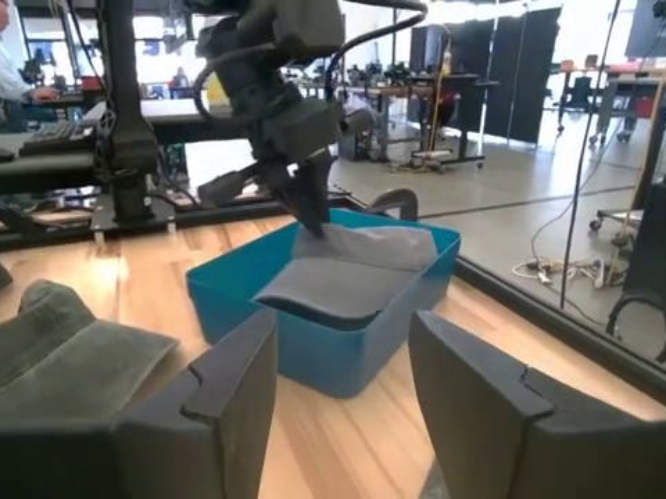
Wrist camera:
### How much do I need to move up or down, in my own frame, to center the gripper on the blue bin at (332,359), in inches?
down 5.4 inches

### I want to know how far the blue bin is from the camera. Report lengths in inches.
approximately 13.3 inches

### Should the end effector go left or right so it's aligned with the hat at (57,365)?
left

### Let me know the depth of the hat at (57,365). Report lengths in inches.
approximately 13.1 inches

